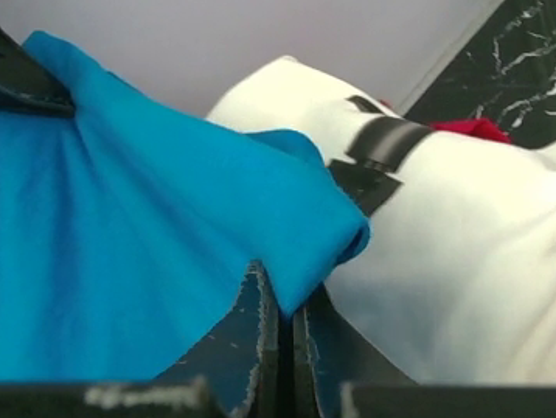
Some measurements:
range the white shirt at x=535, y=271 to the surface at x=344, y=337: 113 mm.
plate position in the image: No plate visible.
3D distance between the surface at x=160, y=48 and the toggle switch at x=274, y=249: Toggle switch not visible.
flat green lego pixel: Not in view.
